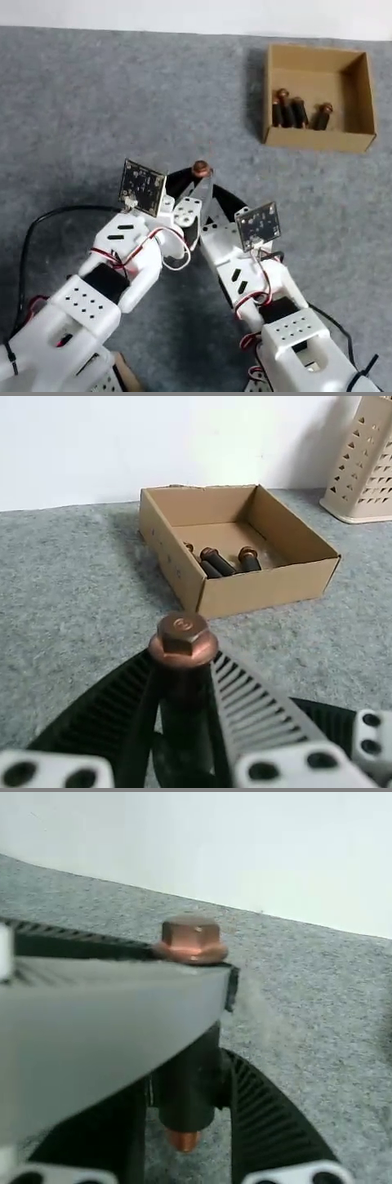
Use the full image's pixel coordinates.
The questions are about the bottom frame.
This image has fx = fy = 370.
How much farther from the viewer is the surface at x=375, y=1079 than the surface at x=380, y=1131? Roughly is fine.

3 cm

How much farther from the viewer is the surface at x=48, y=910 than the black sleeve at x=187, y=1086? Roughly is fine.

36 cm

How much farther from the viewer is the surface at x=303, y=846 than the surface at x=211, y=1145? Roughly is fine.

19 cm

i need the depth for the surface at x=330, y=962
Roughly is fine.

36 cm

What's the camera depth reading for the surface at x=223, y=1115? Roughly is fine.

22 cm

